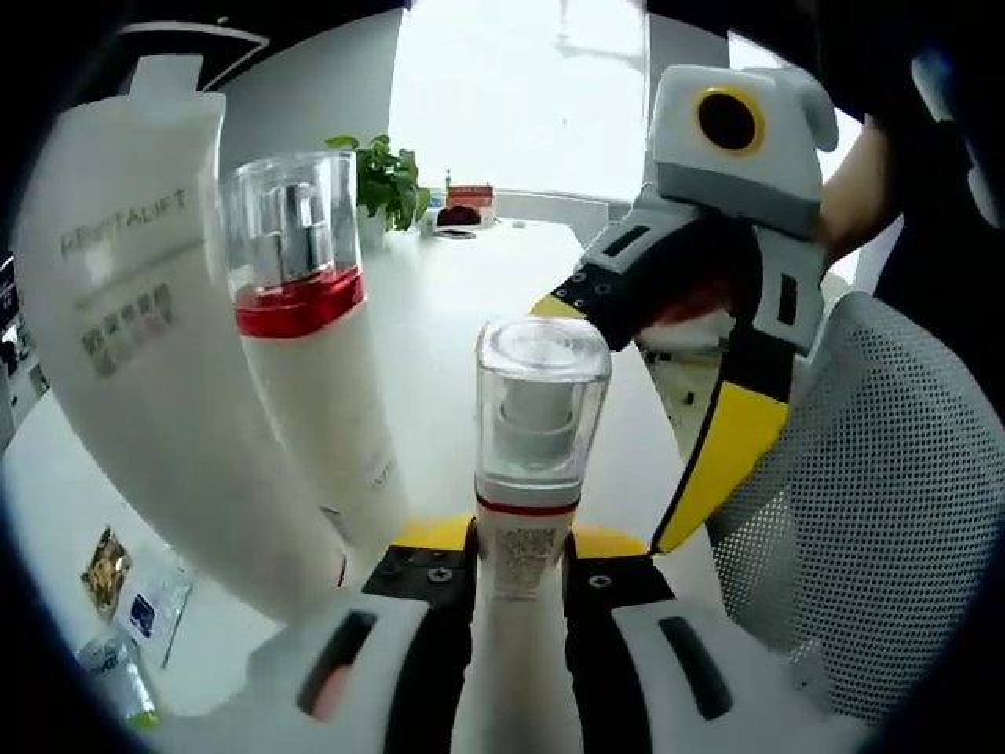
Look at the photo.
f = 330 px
The taller white bottle at (291, 204) appears at a camera distance of 6.6 cm.
A gripper closing on the small spray bottle at (542, 368) needs an opening of about 2.5 cm.
distance from the small spray bottle at (542, 368) to the taller white bottle at (291, 204) is roughly 7.9 cm
